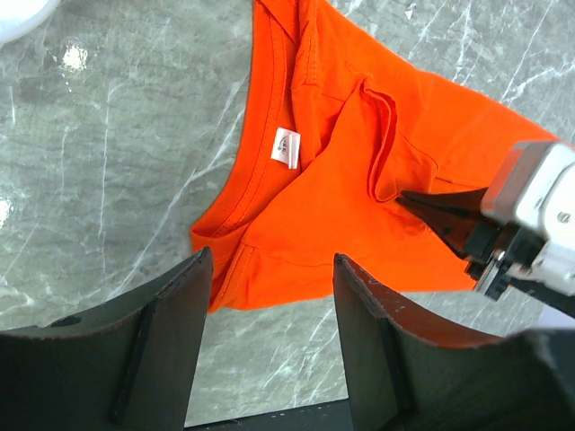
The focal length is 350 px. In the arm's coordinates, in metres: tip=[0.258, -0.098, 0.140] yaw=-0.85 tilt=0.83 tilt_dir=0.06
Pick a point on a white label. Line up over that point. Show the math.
White label: at (286, 143)
Going straight down, the gripper lands at: (179, 202)
Error right in the image ≈ 0.084 m
Error up in the image ≈ 0.041 m
Image right, in the arm's axes = (cos(yaw), sin(yaw)) = (cos(-0.85), sin(-0.85)) = (0.660, -0.751)
Image up, in the arm's axes = (-sin(yaw), cos(yaw)) = (0.751, 0.660)
Move = error right × image right + error up × image up = 0.084 × (0.660, -0.751) + 0.041 × (0.751, 0.660) = (0.086, -0.036) m
New position = tip + move = (0.258, -0.098) + (0.086, -0.036) = (0.344, -0.134) m
Distance to move = √(0.086² + (-0.036)²) = 0.093 m
Lined up already (within 0.02 m)? 0.093 ≥ 0.02, so no
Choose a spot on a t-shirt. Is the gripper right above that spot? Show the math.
T-shirt: at (386, 127)
Going straight down, the gripper lands at: (179, 202)
Error right in the image ≈ 0.176 m
Error up in the image ≈ 0.054 m
Image right, in the arm's axes = (cos(yaw), sin(yaw)) = (cos(-0.85), sin(-0.85)) = (0.660, -0.751)
Image up, in the arm's axes = (-sin(yaw), cos(yaw)) = (0.751, 0.660)
Move = error right × image right + error up × image up = 0.176 × (0.660, -0.751) + 0.054 × (0.751, 0.660) = (0.157, -0.097) m
New position = tip + move = (0.258, -0.098) + (0.157, -0.097) = (0.415, -0.195) m
Distance to move = √(0.157² + (-0.097)²) = 0.185 m
Lined up (within 0.02 m)? 0.185 ≥ 0.02, so no
